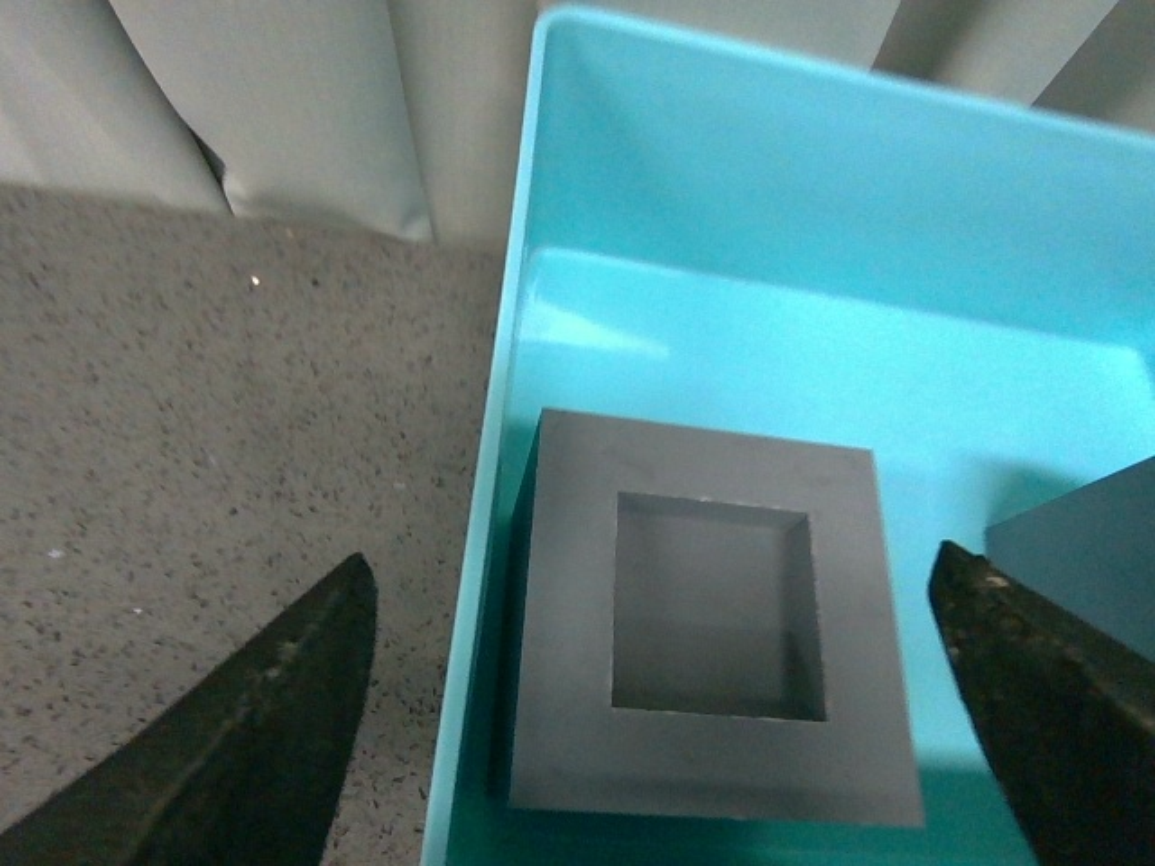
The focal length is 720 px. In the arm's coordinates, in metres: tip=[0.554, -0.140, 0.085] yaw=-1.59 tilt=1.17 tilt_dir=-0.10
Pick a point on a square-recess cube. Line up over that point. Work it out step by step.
Square-recess cube: pixel (711, 668)
Where the gripper would land: (565, 700)
Offset right in the picture ~ 0.035 m
Offset up in the picture ~ 0.011 m
Picture right, in the arm's axes = (cos(yaw), sin(yaw)) = (cos(-1.59), sin(-1.59)) = (-0.019, -1.000)
Picture up, in the arm's axes = (-sin(yaw), cos(yaw)) = (1.000, -0.019)
Move = offset right * picture right + offset up * picture up = 0.035 * (-0.019, -1.000) + 0.011 * (1.000, -0.019) = (0.010, -0.035) m
Target = tip + move = (0.554, -0.140) + (0.010, -0.035) = (0.564, -0.175) m
Distance to move = sqrt(0.010**2 + (-0.035)**2) = 0.036 m
Lined up before the move (within 0.02 m)? 0.036 >= 0.02, so no
